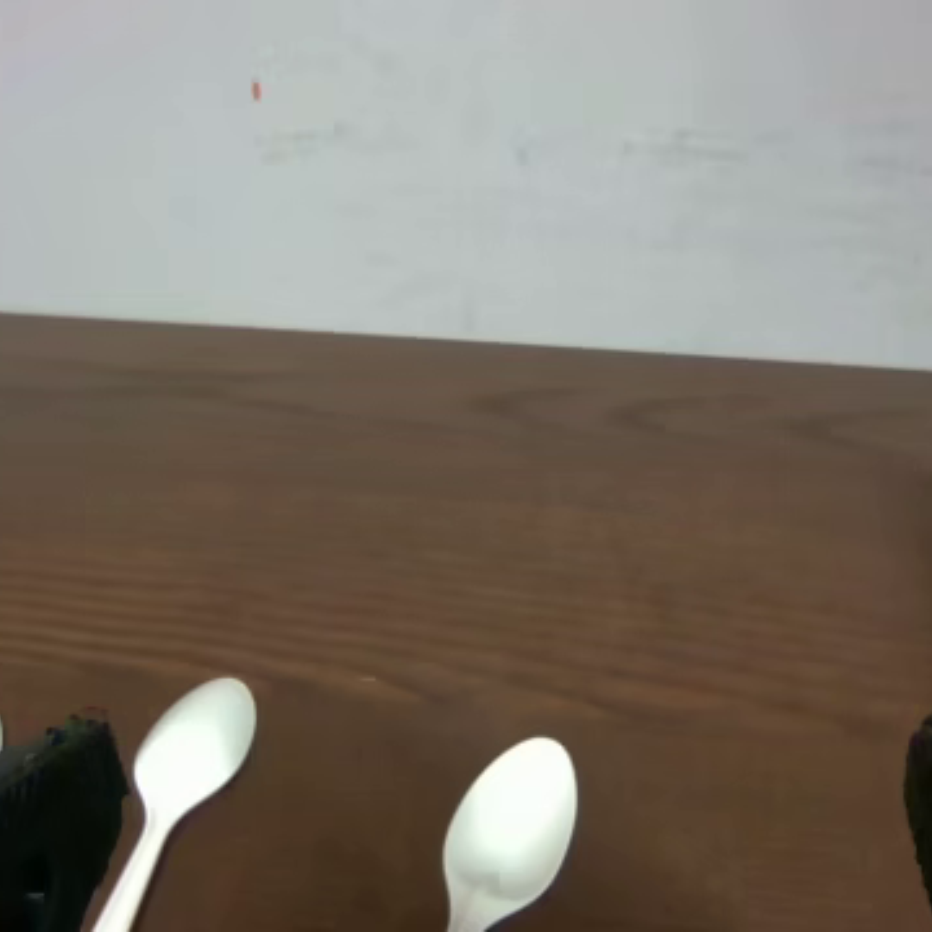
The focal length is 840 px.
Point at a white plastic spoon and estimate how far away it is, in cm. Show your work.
Position in the image: (513, 816)
Opposite edges: (456, 812), (560, 864)
Apparent size = √((560 - 456)² + (864 - 812)²) = 116 px
Real size ≈ 3.7 cm
Distance from the camera = focal length · real size / apparent size = 840 · 3.7 / 116 = 26.8 cm
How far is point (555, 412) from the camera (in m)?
0.531
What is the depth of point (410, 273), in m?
0.585
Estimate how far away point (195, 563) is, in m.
0.390
